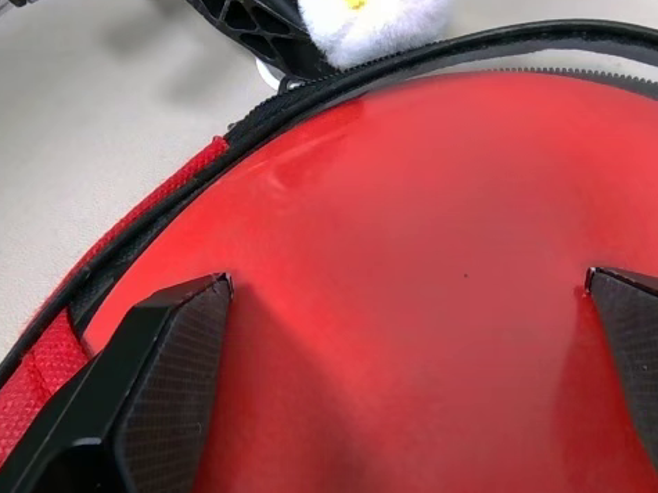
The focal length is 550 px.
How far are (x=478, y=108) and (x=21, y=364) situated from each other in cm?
10.7

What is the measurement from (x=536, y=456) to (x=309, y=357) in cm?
4.0

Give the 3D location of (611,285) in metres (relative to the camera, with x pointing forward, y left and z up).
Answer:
(0.092, -0.049, -0.007)

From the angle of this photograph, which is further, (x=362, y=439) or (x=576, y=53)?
(x=576, y=53)

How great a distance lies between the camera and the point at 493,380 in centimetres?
9.2

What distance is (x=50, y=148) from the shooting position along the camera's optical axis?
0.524 feet

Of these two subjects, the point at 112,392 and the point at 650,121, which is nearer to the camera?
the point at 112,392

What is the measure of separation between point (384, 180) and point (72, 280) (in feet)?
0.22

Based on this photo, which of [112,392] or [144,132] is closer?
[112,392]

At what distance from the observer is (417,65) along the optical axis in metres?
0.14

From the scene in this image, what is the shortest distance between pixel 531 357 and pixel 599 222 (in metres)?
0.03

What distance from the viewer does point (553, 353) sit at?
0.09m

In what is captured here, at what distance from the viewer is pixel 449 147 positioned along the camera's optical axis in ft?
0.38

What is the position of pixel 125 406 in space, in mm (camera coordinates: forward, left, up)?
(63, 23, -18)

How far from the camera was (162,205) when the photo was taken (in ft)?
0.42

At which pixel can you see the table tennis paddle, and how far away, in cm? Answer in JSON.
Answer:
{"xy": [428, 231], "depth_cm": 10.7}

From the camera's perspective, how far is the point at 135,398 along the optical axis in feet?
0.21

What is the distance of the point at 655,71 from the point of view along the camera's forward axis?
0.14 metres
